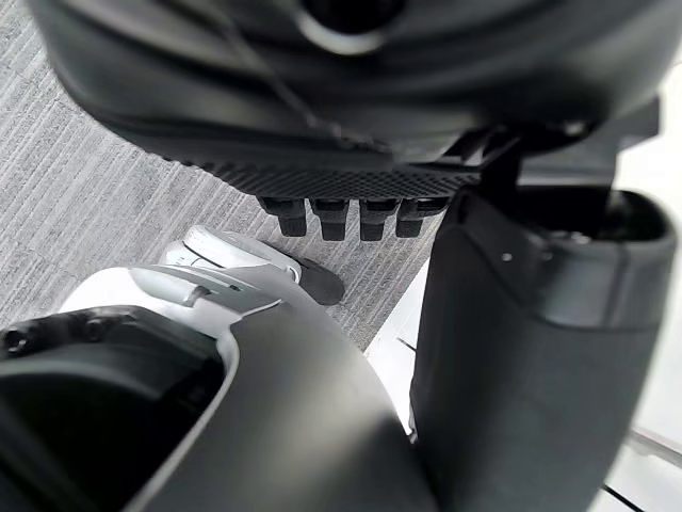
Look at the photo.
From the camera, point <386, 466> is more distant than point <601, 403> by 0.9 inches.
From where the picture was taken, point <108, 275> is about 5.5 inches away.
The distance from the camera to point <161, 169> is 23.1 inches.
